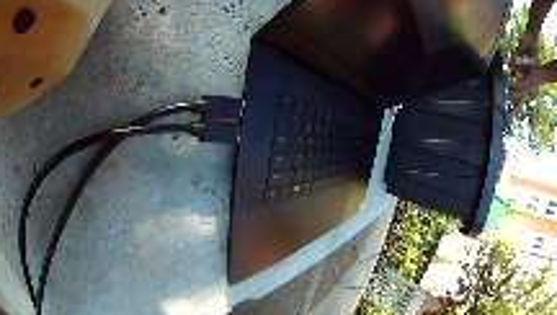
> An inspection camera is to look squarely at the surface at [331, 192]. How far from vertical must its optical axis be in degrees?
0
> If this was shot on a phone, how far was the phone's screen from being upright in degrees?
43
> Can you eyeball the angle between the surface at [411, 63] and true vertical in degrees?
26
